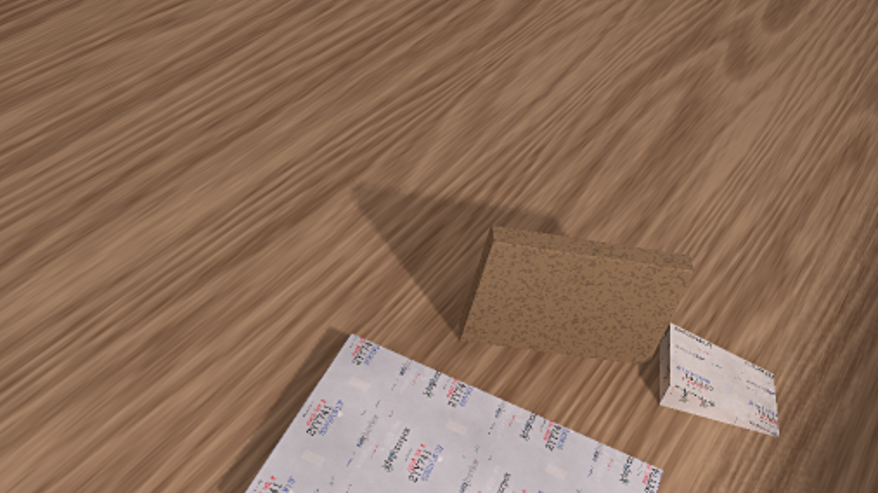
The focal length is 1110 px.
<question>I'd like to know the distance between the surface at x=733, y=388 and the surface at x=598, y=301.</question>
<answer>0.135 m.</answer>
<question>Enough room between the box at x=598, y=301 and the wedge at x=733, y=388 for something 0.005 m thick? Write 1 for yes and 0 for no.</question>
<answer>1</answer>
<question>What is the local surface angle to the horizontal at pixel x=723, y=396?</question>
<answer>14°.</answer>
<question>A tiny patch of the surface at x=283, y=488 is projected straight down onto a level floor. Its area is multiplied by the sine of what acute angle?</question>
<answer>90°.</answer>
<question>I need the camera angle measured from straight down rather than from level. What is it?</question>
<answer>50°.</answer>
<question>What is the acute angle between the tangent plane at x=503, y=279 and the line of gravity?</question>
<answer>0°.</answer>
